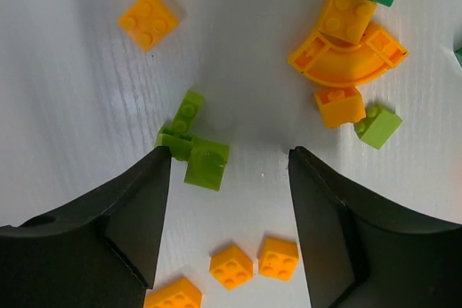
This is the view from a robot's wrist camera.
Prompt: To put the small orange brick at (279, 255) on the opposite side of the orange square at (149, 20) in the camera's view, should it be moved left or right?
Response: Left.

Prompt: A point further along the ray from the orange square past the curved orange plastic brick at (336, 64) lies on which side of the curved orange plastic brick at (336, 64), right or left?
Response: Right.

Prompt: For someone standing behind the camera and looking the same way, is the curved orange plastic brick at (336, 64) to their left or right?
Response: Right.

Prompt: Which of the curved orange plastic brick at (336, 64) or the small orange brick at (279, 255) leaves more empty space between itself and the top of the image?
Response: The small orange brick.

